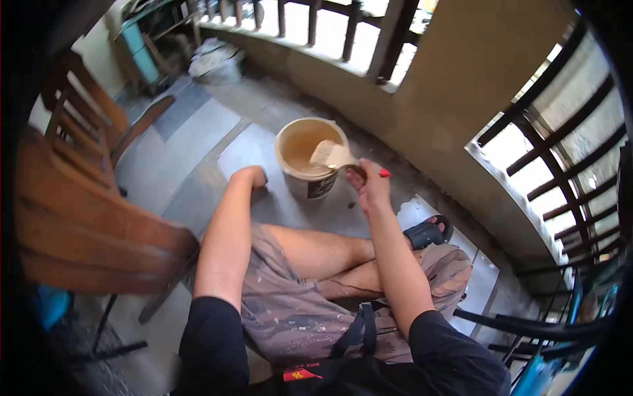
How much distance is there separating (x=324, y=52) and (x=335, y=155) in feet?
1.553

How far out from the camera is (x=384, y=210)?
1.319 ft

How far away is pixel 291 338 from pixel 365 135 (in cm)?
72.7

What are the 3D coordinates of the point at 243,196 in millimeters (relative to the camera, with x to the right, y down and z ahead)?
(-154, 7, 366)

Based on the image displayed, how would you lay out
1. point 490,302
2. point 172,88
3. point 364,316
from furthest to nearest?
point 172,88, point 490,302, point 364,316

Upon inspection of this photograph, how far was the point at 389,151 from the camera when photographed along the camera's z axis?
0.763 metres

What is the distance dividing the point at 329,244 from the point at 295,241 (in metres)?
0.079

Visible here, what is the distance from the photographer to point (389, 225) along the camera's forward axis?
391mm

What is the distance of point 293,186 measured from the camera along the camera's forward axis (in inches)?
24.51

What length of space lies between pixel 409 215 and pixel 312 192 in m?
0.346

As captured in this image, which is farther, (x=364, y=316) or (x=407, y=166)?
(x=407, y=166)

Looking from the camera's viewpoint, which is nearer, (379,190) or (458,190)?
(379,190)

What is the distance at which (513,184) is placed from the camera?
1.628 feet

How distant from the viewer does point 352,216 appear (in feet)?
2.066

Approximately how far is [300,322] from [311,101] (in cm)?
80.1

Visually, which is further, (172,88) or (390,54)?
(172,88)

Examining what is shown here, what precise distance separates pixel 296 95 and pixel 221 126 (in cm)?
34.7

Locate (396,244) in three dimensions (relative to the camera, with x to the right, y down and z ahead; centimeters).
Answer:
(14.5, 10.2, 37.8)

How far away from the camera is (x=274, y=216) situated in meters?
0.616

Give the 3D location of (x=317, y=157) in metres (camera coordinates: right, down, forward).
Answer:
(-0.015, -0.083, 0.474)

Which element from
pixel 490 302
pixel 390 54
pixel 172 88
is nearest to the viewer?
pixel 390 54

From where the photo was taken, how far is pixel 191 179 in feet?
2.025

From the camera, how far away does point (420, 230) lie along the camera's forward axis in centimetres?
52.4
